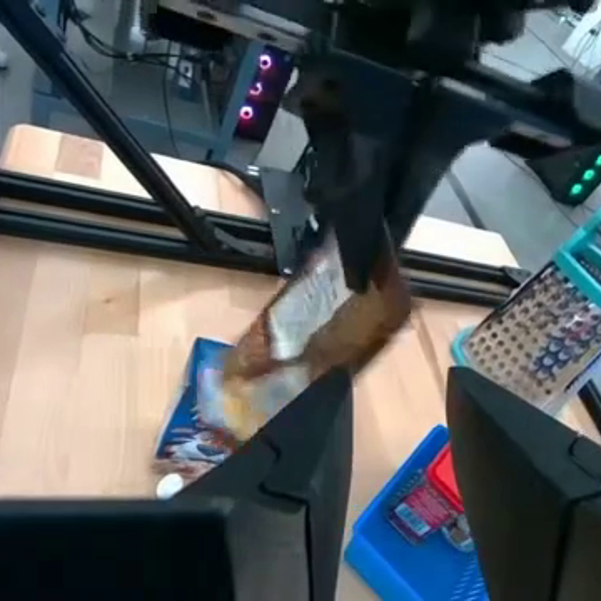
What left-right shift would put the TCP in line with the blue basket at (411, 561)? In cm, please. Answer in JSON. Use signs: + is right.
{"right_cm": 4}
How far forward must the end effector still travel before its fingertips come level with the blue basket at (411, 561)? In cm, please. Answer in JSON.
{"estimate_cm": 26}
